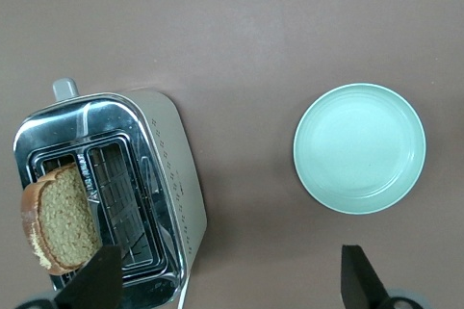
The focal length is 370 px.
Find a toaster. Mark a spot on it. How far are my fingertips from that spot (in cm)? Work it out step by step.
Where the fingertips would meet: pixel (232, 253), depth ~ 16.4 cm
Toaster: pixel (125, 143), depth ~ 39.6 cm
Ahead = object depth - fingertip depth = 39.6 - 16.4 = 23.2 cm
Right of the fingertips ~ -12.9 cm
Down from the fingertips ~ -2.8 cm
Distance = sqrt(ahead**2 + right**2 + down**2) = sqrt(23.2**2 + (-12.9)**2 + (-2.8)**2) = 26.7 cm
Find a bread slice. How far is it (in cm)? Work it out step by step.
Position in the image: (55, 209)
Edge pixels: (43, 176), (74, 269)
Size in the image = sqrt((74 - 43)**2 + (269 - 176)**2) = 98 px
Real size ~ 10.2 cm
Distance = focal length * real size / size in the image = 370 * 10.2 / 98 = 38.5 cm
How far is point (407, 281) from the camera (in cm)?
59.5
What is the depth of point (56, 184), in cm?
38.8
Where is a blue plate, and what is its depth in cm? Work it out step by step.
Position in the image: (359, 141)
Edge pixels: (294, 149), (425, 149)
Size in the image = 425 - 294 = 131 px
Real size ~ 19.8 cm
Distance = focal length * real size / size in the image = 370 * 19.8 / 131 = 55.9 cm
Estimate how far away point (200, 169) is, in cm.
58.4
